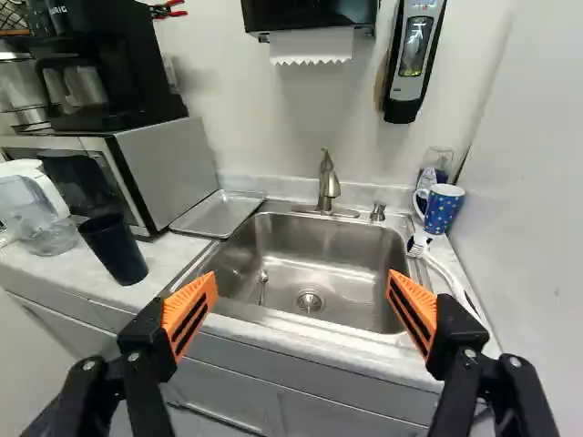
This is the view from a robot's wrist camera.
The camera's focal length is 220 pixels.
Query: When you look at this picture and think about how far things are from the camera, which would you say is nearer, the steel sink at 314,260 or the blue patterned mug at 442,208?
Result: The blue patterned mug
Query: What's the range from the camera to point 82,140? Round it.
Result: About 51 cm
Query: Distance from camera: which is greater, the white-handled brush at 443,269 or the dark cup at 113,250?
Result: The white-handled brush
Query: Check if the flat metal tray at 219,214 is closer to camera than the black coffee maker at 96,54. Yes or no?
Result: No
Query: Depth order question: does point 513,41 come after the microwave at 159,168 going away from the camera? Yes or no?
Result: No
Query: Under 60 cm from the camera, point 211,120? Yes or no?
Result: No
